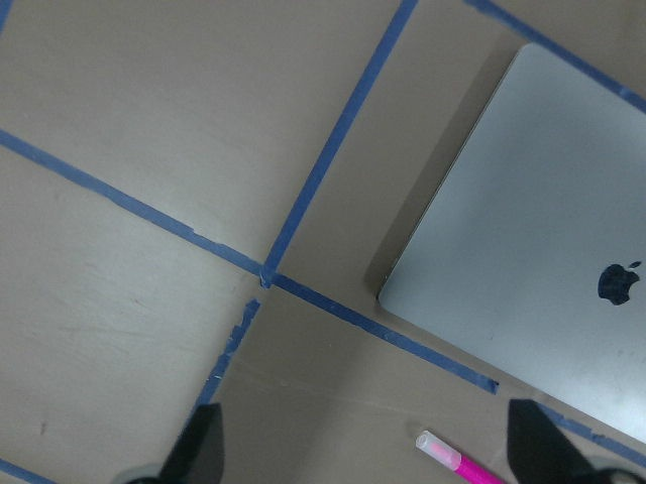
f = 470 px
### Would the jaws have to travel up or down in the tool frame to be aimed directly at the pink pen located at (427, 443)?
down

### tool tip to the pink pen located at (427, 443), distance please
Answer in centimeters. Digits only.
24.8

